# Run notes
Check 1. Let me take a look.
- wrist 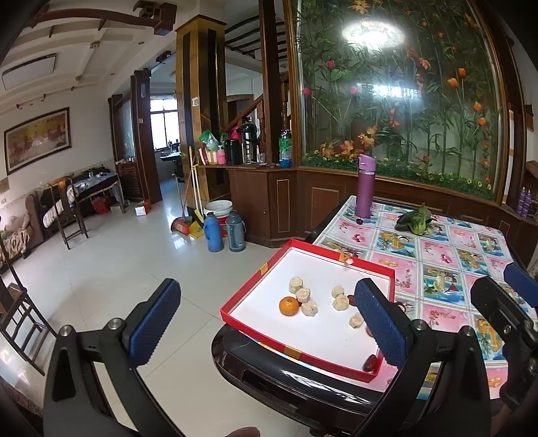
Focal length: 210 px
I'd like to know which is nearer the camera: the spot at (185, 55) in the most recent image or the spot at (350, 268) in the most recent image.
The spot at (185, 55) in the most recent image and the spot at (350, 268) in the most recent image differ in depth, and the closer of them is the spot at (350, 268) in the most recent image.
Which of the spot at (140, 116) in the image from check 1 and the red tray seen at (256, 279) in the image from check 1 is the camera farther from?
Of the spot at (140, 116) in the image from check 1 and the red tray seen at (256, 279) in the image from check 1, the one sitting further away is the spot at (140, 116) in the image from check 1.
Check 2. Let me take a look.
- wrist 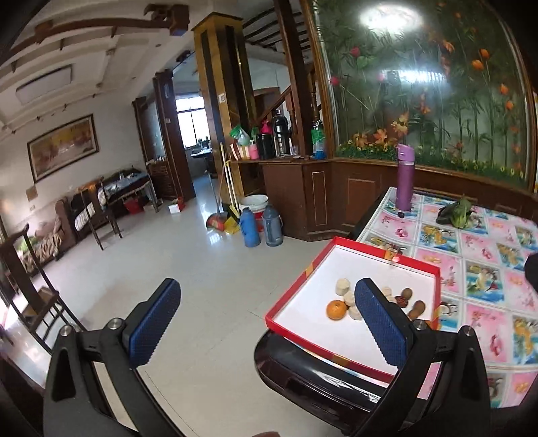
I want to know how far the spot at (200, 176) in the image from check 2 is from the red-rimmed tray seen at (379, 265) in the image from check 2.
A string stretched from the spot at (200, 176) in the image from check 2 to the red-rimmed tray seen at (379, 265) in the image from check 2 would measure 4.77 m.
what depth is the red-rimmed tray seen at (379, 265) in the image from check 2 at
The camera's distance to the red-rimmed tray seen at (379, 265) in the image from check 2 comes out to 0.39 m.
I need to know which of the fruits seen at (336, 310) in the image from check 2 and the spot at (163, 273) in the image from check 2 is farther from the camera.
Between the fruits seen at (336, 310) in the image from check 2 and the spot at (163, 273) in the image from check 2, the object deeper in the scene is the spot at (163, 273) in the image from check 2.
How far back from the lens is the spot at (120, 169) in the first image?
The spot at (120, 169) in the first image appears at a camera distance of 3.50 m.
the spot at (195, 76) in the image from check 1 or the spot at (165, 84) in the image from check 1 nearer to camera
From the camera's viewpoint, the closer of the spot at (195, 76) in the image from check 1 and the spot at (165, 84) in the image from check 1 is the spot at (195, 76) in the image from check 1.
